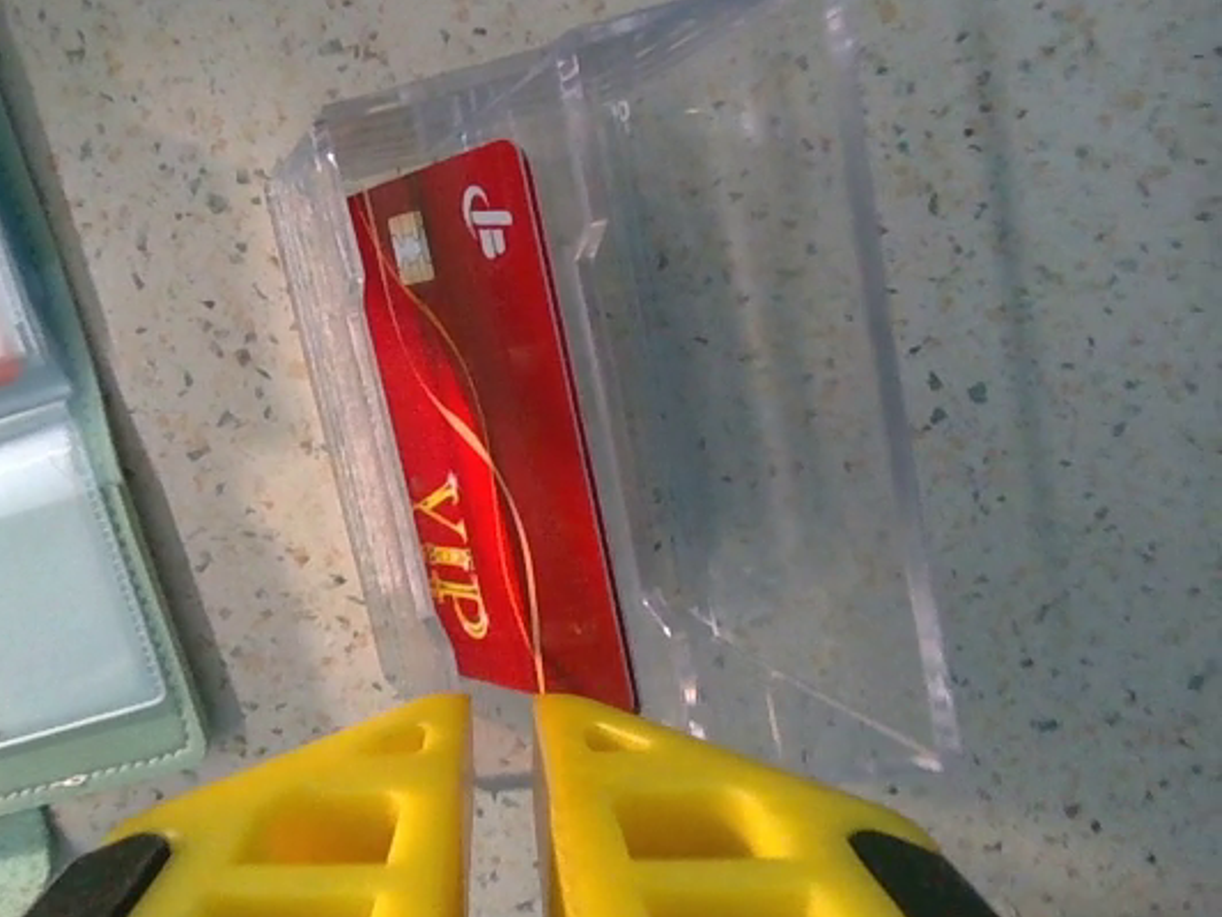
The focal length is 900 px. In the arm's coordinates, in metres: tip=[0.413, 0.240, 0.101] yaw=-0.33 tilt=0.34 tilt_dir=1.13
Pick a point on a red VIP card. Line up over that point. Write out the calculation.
Red VIP card: pixel (465, 320)
Spot straight below the gripper: (489, 579)
Error right in the picture ≈ -0.003 m
Error up in the picture ≈ 0.042 m
Picture right, in the arm's axes = (cos(yaw), sin(yaw)) = (cos(-0.33), sin(-0.33)) = (0.946, -0.324)
Picture up, in the arm's axes = (-sin(yaw), cos(yaw)) = (0.324, 0.946)
Move = error right × picture right + error up × picture up = -0.003 × (0.946, -0.324) + 0.042 × (0.324, 0.946) = (0.011, 0.041) m
Goal = tip + move = (0.413, 0.240) + (0.011, 0.041) = (0.424, 0.281) m
Distance to move = √(0.011² + 0.041²) = 0.042 m
Lined up to begin with (within 0.02 m)? 0.042 ≥ 0.02, so no
